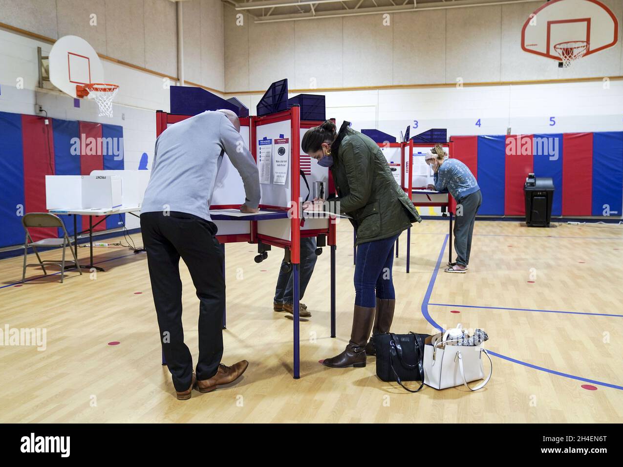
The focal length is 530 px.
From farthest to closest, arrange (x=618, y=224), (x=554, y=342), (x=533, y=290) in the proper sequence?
(x=618, y=224), (x=533, y=290), (x=554, y=342)

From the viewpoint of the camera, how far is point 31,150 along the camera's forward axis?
293 inches

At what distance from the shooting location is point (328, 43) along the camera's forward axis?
498 inches

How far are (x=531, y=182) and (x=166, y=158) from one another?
32.2ft

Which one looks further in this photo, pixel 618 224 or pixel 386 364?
pixel 618 224

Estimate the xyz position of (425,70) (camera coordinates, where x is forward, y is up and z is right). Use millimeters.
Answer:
(12130, 3743, 2627)

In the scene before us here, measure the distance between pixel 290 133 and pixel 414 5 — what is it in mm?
10342

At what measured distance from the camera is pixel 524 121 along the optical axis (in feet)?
38.4

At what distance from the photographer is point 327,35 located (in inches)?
498

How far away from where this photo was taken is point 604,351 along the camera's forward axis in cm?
338

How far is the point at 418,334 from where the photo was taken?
10.1ft

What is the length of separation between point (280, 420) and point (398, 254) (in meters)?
5.13

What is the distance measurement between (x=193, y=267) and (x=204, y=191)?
0.38m

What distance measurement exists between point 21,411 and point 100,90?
6484 millimetres

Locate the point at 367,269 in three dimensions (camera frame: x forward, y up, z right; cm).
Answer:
(301, -20, 32)

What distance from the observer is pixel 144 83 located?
9919 millimetres

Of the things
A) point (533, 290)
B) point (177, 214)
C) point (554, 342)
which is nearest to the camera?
point (177, 214)

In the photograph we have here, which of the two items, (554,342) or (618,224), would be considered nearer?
(554,342)

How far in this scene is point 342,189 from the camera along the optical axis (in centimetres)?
308

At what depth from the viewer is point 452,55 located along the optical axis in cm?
1194

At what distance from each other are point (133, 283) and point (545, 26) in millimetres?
7352

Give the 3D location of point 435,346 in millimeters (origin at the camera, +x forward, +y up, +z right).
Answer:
(2882, -615, 675)

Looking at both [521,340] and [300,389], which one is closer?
[300,389]
